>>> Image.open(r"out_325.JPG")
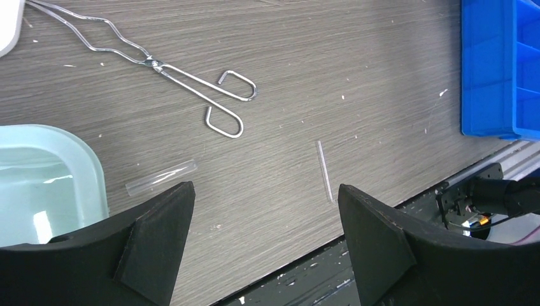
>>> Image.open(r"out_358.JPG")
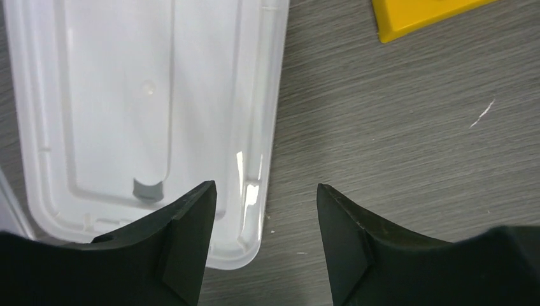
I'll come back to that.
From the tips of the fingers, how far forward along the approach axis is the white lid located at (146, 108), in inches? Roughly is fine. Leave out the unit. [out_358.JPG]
4
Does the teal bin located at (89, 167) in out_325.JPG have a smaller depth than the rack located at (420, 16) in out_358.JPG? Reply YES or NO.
YES.
